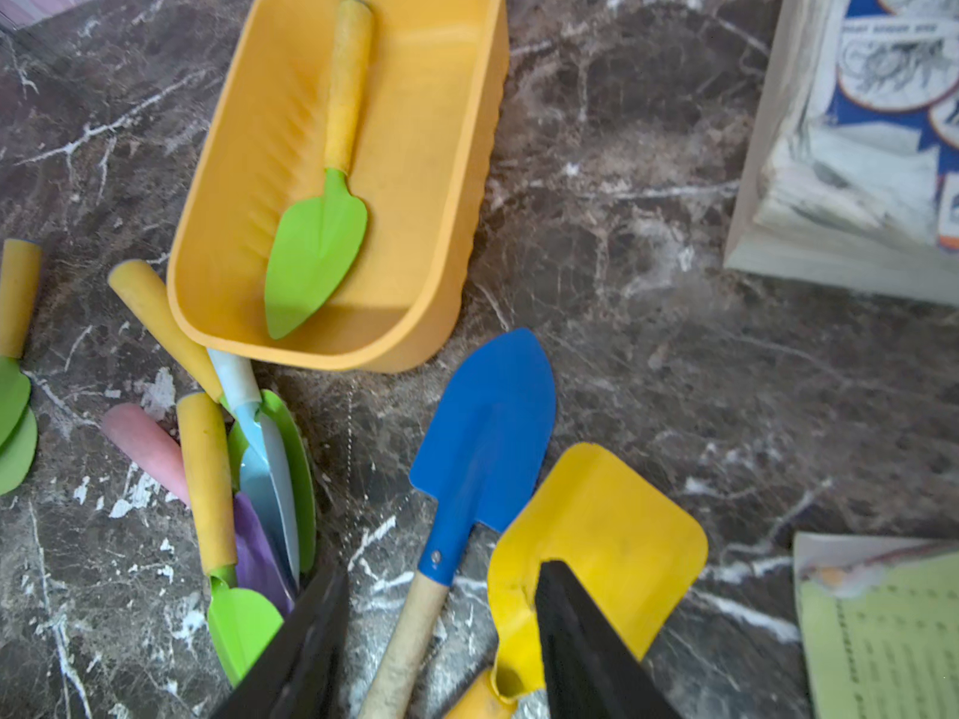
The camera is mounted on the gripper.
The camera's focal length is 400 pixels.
Operator: Out of reach or not: with a 10 cm straight-line reach from the fingertips, is the yellow-green booklet out of reach?
Robot: Yes
Operator: Moving the yellow-green booklet toward the yellow shovel at (597, 520): is that a move to the left or to the right in this view?
Robot: left
Operator: With respect to the blue shovel at (477, 462), is the yellow-green booklet on the right or the left as seen in the photo?
Robot: right
Operator: with the yellow-green booklet as reference, is the blue shovel at (477, 462) up or down in the image
Robot: up
